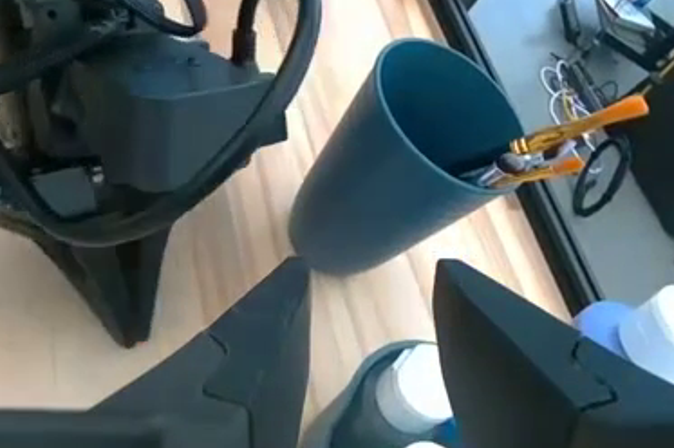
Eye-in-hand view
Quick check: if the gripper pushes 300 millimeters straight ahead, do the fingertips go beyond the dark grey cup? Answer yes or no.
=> Yes.
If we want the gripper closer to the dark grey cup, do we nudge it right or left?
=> Right.
